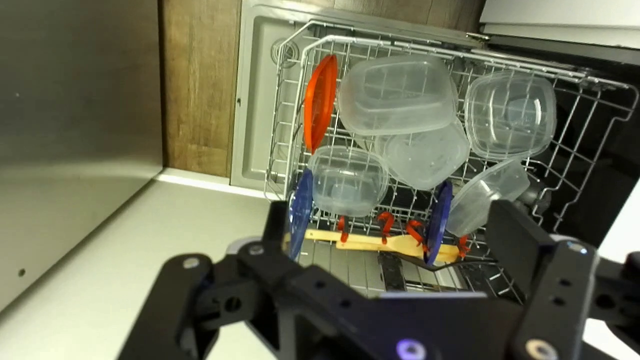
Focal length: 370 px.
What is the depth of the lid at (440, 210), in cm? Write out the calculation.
Real span ≈ 17.4 cm
Edges: (427, 264), (448, 181)
Span in the image = sqrt((448 - 427)^2 + (264 - 181)^2) = 86 px
Distance = focal length * real span / span in the image = 370 * 17.4 / 86 = 74.9 cm
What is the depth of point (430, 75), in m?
0.66
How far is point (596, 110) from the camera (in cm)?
65.2
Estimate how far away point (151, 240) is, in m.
1.02
